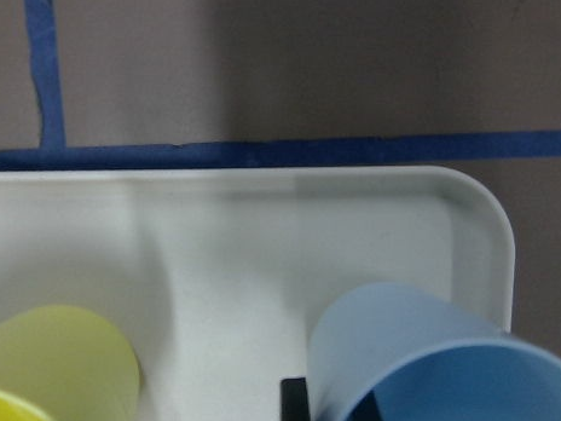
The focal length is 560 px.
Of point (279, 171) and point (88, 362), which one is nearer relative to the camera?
point (88, 362)

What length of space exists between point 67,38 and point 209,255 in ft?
0.30

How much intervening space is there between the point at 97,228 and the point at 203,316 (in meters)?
0.05

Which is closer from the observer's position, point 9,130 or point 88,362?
point 88,362

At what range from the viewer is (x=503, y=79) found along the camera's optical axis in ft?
0.69

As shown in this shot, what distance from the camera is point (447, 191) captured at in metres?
0.21

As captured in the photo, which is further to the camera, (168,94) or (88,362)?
(168,94)

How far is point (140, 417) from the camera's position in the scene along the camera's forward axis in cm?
22.0

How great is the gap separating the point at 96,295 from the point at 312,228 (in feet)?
0.28

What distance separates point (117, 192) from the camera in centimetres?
20.5

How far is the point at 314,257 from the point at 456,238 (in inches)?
2.14

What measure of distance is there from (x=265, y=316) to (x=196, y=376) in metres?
0.04

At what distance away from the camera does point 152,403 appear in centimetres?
21.9

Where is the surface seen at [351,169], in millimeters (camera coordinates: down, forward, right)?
(-15, 207, 26)

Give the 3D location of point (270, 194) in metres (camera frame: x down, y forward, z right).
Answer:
(-0.006, 0.208, -0.004)

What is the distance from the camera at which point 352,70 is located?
206 mm

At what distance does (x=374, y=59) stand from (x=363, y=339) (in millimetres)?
103

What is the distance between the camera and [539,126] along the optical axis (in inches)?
8.38

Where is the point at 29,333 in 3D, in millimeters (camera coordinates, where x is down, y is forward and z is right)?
(38, 173, -77)

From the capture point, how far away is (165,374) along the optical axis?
0.22 metres

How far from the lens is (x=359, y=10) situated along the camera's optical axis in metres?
0.20
